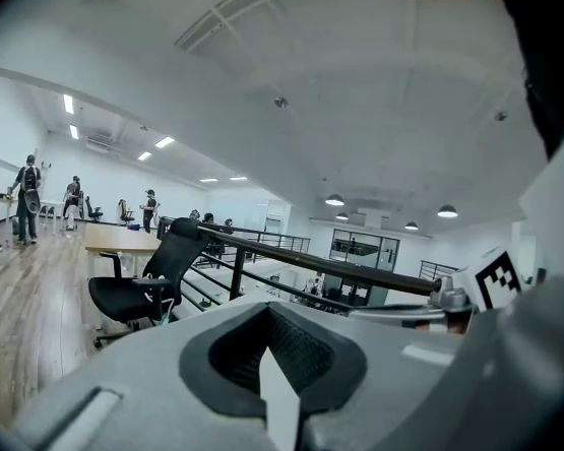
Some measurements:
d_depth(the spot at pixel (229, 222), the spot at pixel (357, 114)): 1.2 m
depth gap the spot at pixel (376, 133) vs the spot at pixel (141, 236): 1.3 m
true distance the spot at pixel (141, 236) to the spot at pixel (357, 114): 3.9 m
